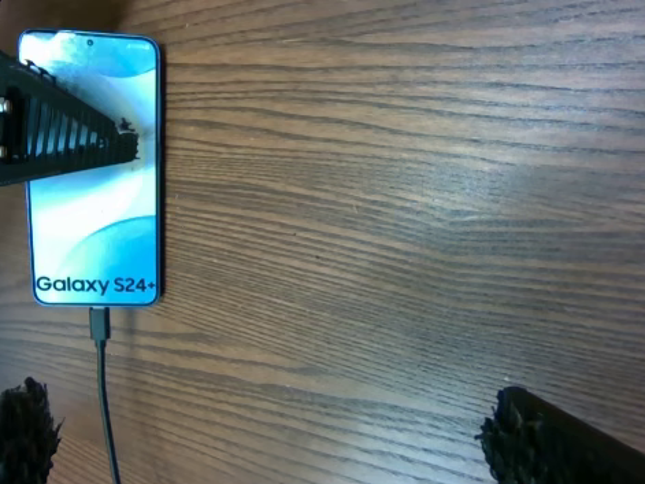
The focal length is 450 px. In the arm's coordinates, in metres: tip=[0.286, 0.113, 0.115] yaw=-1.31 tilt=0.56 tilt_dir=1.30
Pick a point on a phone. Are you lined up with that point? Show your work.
Phone: pixel (95, 206)
Where the gripper would land: (410, 284)
Gap right in the picture: about -0.180 m
Gap up in the picture: about 0.030 m
Picture right, in the arm's axes = (cos(yaw), sin(yaw)) = (cos(-1.31), sin(-1.31)) = (0.258, -0.966)
Picture up, in the arm's axes = (-sin(yaw), cos(yaw)) = (0.966, 0.258)
Move = gap right * picture right + gap up * picture up = -0.180 * (0.258, -0.966) + 0.030 * (0.966, 0.258) = (-0.017, 0.182) m
New position = tip + move = (0.286, 0.113) + (-0.017, 0.182) = (0.269, 0.295) m
Length of the move = sqrt((-0.017)^2 + 0.182^2) = 0.183 m
Lined up (within 0.02 m)? 0.183 >= 0.02, so no
